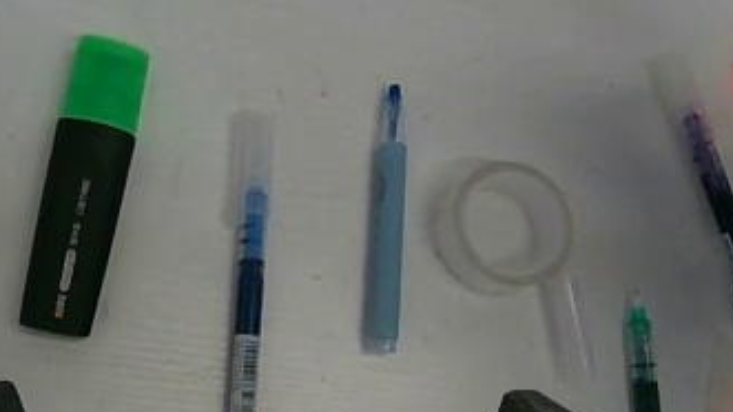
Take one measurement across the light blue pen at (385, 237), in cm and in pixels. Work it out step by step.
Real size ≈ 10.6 cm
Endpoints: (379, 353), (395, 85)
Size in pixels = √((395 - 379)² + (353 - 85)²) = 268 px
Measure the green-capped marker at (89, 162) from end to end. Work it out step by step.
Real size ≈ 10.5 cm
Endpoints: (54, 331), (115, 40)
Size in pixels = √((115 - 54)² + (331 - 40)²) = 297 px
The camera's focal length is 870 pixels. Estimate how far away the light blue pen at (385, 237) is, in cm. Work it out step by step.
Depth = focal length · real size / size in pixels = 870 · 10.6 / 268 = 34.4 cm
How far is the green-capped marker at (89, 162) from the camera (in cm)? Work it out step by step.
Depth = focal length · real size / size in pixels = 870 · 10.5 / 297 = 30.8 cm
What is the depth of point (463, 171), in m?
0.35
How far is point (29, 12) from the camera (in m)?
0.32
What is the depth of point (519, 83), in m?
0.36
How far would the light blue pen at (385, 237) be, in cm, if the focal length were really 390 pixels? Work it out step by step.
Depth = focal length · real size / size in pixels = 390 · 10.6 / 268 = 15.4 cm
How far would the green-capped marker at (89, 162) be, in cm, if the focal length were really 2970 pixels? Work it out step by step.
Depth = focal length · real size / size in pixels = 2970 · 10.5 / 297 = 105.0 cm
